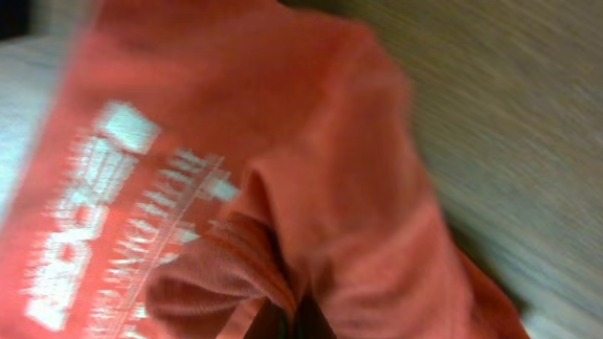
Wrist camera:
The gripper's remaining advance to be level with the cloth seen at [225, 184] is 2.8 cm.
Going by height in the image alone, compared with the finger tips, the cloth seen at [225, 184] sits higher.
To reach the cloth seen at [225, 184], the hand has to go left.
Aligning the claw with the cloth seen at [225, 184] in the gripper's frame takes 2.0 cm left and 2.6 cm up.
